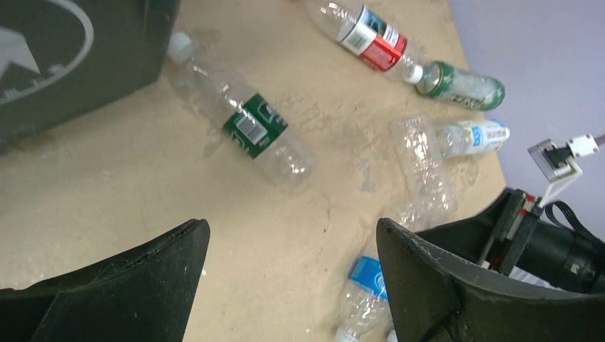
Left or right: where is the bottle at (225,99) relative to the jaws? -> left
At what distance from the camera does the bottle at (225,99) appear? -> roughly 35.1 cm
